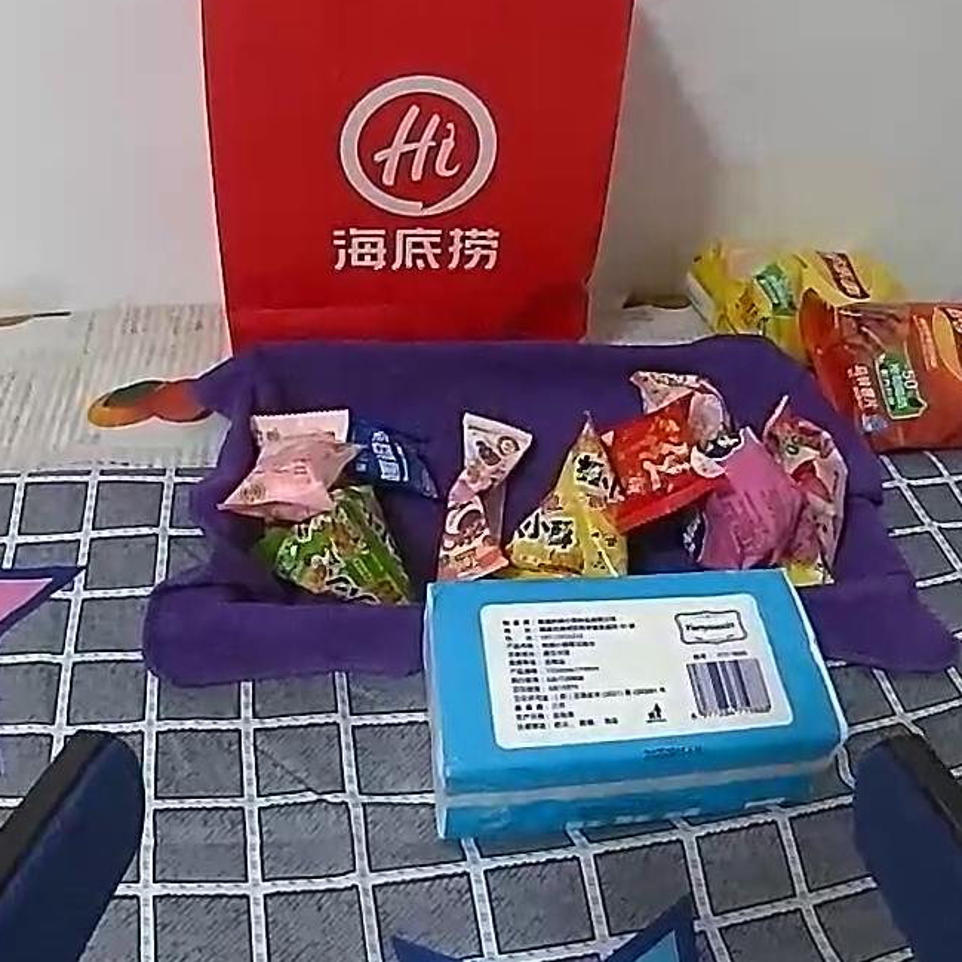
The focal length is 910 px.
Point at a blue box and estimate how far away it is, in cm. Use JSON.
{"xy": [633, 698], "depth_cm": 32.5}
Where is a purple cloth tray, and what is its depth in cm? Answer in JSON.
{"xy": [221, 624], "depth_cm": 36.7}
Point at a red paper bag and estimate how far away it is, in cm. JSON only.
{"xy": [411, 89], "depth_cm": 44.1}
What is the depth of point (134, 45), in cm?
49.3
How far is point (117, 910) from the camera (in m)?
0.29
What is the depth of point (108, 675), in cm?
37.5
